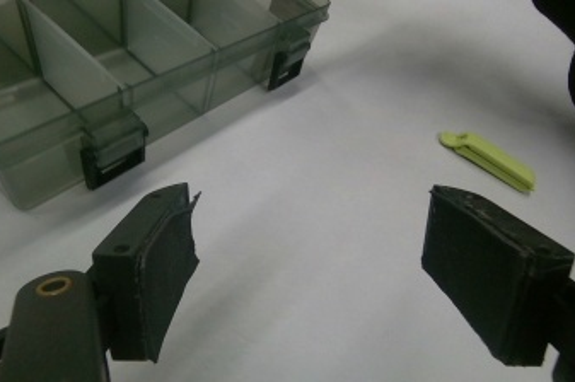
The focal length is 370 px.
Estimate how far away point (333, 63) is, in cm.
26.1
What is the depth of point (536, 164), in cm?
26.5
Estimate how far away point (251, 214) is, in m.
0.174
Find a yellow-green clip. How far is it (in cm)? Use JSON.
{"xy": [471, 145], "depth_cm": 23.6}
